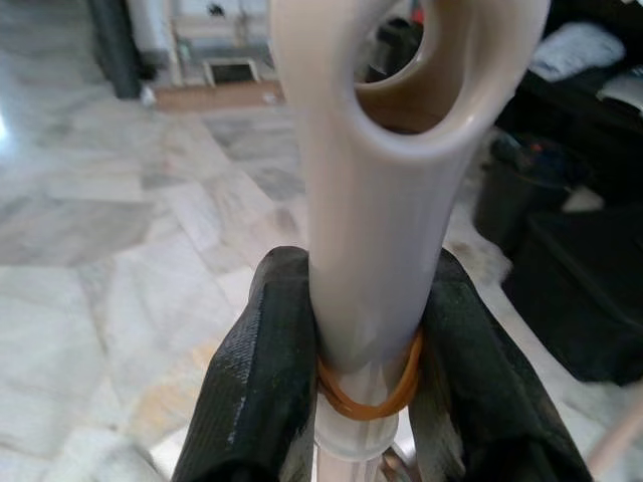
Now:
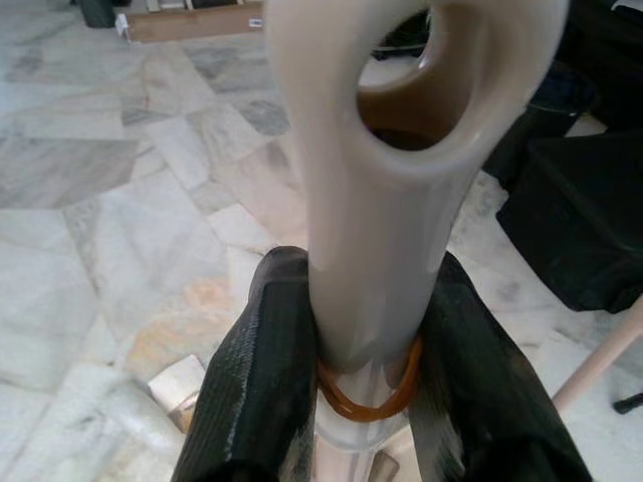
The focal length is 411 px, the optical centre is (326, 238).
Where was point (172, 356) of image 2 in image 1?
[175, 422]
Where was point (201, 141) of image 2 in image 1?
[215, 205]
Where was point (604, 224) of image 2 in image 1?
[606, 297]
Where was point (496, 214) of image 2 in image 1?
[501, 283]
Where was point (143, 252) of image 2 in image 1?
[153, 312]
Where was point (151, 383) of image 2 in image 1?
[152, 450]
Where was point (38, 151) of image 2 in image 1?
[60, 211]
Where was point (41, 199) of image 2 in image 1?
[58, 257]
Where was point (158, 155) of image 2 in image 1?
[173, 217]
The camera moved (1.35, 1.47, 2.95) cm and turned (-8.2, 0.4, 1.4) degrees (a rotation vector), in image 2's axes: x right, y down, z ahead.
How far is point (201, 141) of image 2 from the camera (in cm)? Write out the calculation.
Same point in image 1: (215, 205)
Lens distortion: small
With the camera's turn undone = (215, 205) rotated by (8.2, -0.4, -1.4) degrees = (208, 147)
Disparity in x = 208 - 201 = 7 px, too small to triangulate
Estimated depth ≈ 127.1 cm
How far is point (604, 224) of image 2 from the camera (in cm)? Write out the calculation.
Same point in image 1: (606, 297)
Lens distortion: small
With the camera's turn undone = (606, 297) rotated by (8.2, -0.4, -1.4) degrees = (600, 231)
Disparity in y = 231 - 224 = 7 px, too small to triangulate
Estimated depth ≈ 83.2 cm
